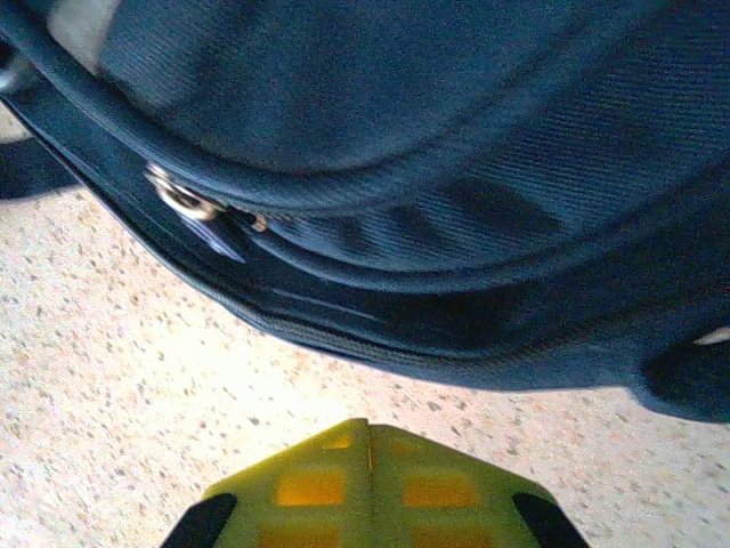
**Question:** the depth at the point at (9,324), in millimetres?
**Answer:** About 191 millimetres.

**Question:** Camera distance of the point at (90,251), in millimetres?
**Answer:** About 178 millimetres.

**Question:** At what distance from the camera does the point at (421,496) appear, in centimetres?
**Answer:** About 7.2 centimetres.

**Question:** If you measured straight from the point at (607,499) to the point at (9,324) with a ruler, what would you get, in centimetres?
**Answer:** About 24.9 centimetres.

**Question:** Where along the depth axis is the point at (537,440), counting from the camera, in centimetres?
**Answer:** About 15.7 centimetres.

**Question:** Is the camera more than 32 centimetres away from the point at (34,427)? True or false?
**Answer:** False.

